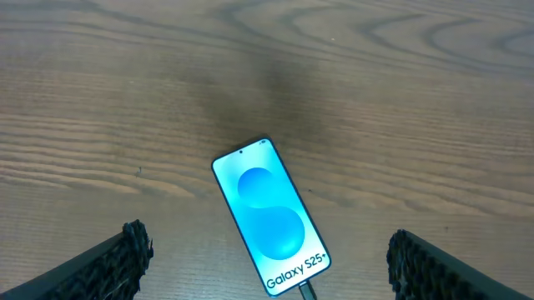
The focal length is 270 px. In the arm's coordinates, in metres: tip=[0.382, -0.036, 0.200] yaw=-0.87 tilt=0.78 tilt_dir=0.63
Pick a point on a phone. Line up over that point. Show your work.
Phone: pixel (288, 251)
Spot straight below the gripper: (252, 241)
Offset right in the picture ~ 0.037 m
Offset up in the picture ~ -0.009 m
Picture right, in the arm's axes = (cos(yaw), sin(yaw)) = (cos(-0.87), sin(-0.87)) = (0.645, -0.764)
Picture up, in the arm's axes = (-sin(yaw), cos(yaw)) = (0.764, 0.645)
Move = offset right * picture right + offset up * picture up = 0.037 * (0.645, -0.764) + (-0.009) * (0.764, 0.645) = (0.017, -0.034) m
Target = tip + move = (0.382, -0.036) + (0.017, -0.034) = (0.399, -0.070) m
Length of the move = sqrt(0.017**2 + (-0.034)**2) = 0.038 m
Lined up already (within 0.02 m)? 0.038 >= 0.02, so no
